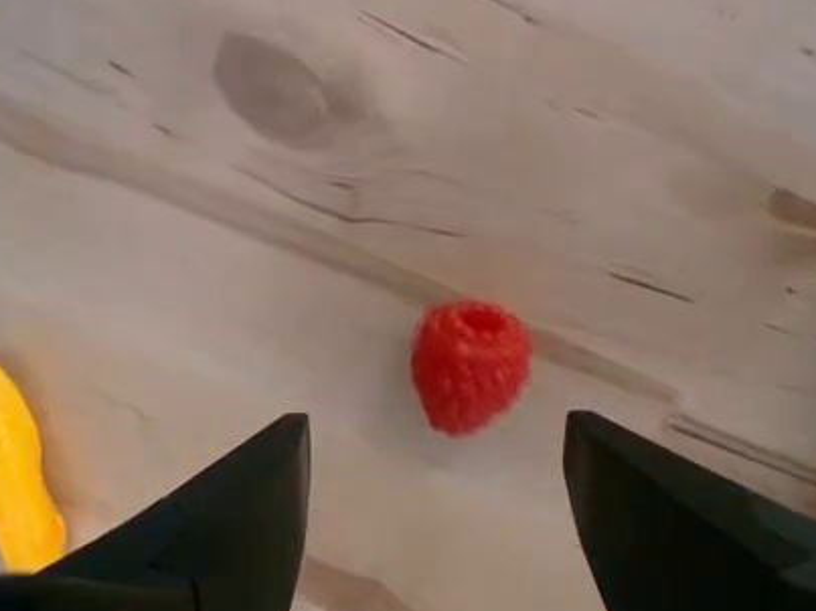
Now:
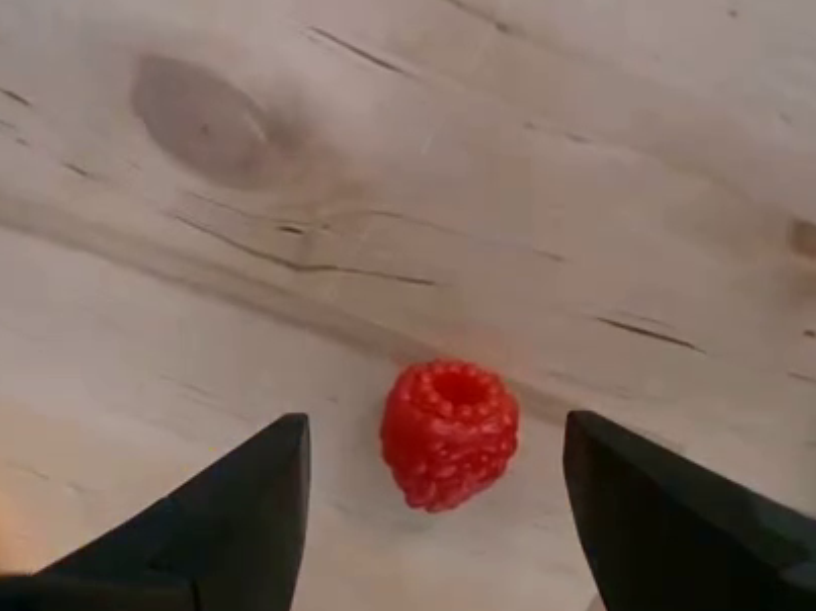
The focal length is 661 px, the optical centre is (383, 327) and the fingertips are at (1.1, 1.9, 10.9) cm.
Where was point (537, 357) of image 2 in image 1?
[548, 302]
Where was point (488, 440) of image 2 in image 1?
[505, 364]
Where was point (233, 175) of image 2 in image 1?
[296, 137]
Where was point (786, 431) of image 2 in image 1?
[765, 377]
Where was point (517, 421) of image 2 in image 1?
[530, 355]
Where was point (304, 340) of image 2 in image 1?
[346, 283]
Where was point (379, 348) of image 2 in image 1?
[412, 291]
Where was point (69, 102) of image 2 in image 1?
[164, 72]
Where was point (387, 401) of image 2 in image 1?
[419, 334]
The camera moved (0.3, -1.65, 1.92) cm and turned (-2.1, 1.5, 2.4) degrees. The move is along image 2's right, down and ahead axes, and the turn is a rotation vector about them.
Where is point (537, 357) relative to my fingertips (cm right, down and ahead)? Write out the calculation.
Same point in image 1: (548, 302)
Lens distortion: small
With the camera's turn undone = (548, 302) rotated by (2.1, -1.5, -2.4) degrees = (528, 271)
Disparity in y = 271 - 357 = -86 px
Pixels from centre = 271 - 327 = -56 px
Depth = (focal length · move down - pixels from centre · move ahead) / disparity = (661 · (-1.65) - (-56) · 1.92) / (-86) = (-1090.65 - (-107.52)) / (-86) = -983.13 / (-86) = 11.4 cm
Right of the camera = (x - centre x) · depth / focal length = (537 - 383) · 11.4 / 661 = 2.7 cm
Down from the camera = (y - centre y) · depth / focal length = (357 - 327) · 11.4 / 661 = 0.5 cm
Offset = (right, down, depth) - fingertips = (2.7, 0.5, 11.4) - (1.1, 1.9, 10.9) = (1.6, -1.4, 0.5) cm
Between the fingers? maybe
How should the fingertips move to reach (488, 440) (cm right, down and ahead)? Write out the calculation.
Same point in image 1: (505, 364)
Lens distortion: small
With the camera's turn undone = (505, 364) rotated by (2.1, -1.5, -2.4) degrees = (488, 335)
Disparity in y = 335 - 440 = -105 px
Pixels from centre = 335 - 327 = 8 px
Depth = (focal length · move down - pixels from centre · move ahead) / disparity = (661 · (-1.65) - 8 · 1.92) / (-105) = (-1090.65 - 15.36) / (-105) = -1106.01 / (-105) = 10.5 cm
Right of the camera = (x - centre x) · depth / focal length = (488 - 383) · 10.5 / 661 = 1.7 cm
Down from the camera = (y - centre y) · depth / focal length = (440 - 327) · 10.5 / 661 = 1.8 cm
Offset = (right, down, depth) - fingertips = (1.7, 1.8, 10.5) - (1.1, 1.9, 10.9) = (0.6, -0.1, -0.4) cm
Between the fingers? yes
